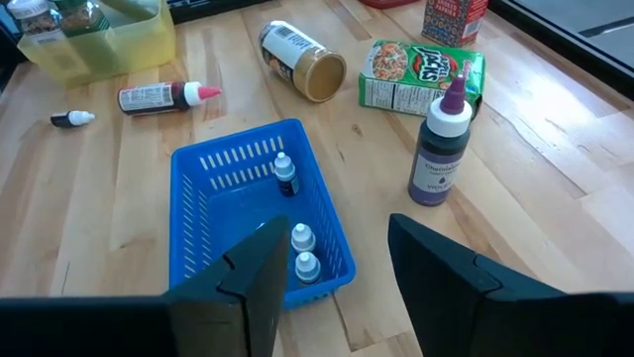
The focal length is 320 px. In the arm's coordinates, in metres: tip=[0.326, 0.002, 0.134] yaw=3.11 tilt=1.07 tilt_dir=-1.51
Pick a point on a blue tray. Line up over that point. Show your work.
Blue tray: pixel (228, 198)
Where the gripper would land: (364, 339)
Gap right in the image ≈ -0.116 m
Gap up in the image ≈ 0.123 m
Image right, in the arm's axes = (cos(yaw), sin(yaw)) = (cos(3.11), sin(3.11)) = (-1.000, 0.032)
Image up, in the arm's axes = (-sin(yaw), cos(yaw)) = (-0.032, -1.000)
Move = gap right × image right + gap up × image up = -0.116 × (-1.000, 0.032) + 0.123 × (-0.032, -1.000) = (0.112, -0.127) m
New position = tip + move = (0.326, 0.002) + (0.112, -0.127) = (0.438, -0.125) m
Length of the move = √(0.112² + (-0.127)²) = 0.169 m
Lined up before the move (within 0.02 m)? 0.169 ≥ 0.02, so no
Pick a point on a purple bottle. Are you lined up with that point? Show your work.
Purple bottle: pixel (443, 134)
Where the gripper would land: (364, 339)
Gap right in the image ≈ 0.066 m
Gap up in the image ≈ 0.107 m
Image right, in the arm's axes = (cos(yaw), sin(yaw)) = (cos(3.11), sin(3.11)) = (-1.000, 0.032)
Image up, in the arm's axes = (-sin(yaw), cos(yaw)) = (-0.032, -1.000)
Move = gap right × image right + gap up × image up = 0.066 × (-1.000, 0.032) + 0.107 × (-0.032, -1.000) = (-0.069, -0.105) m
New position = tip + move = (0.326, 0.002) + (-0.069, -0.105) = (0.257, -0.103) m
Length of the move = √((-0.069)² + (-0.105)²) = 0.126 m
Lined up (within 0.02 m)? 0.126 ≥ 0.02, so no
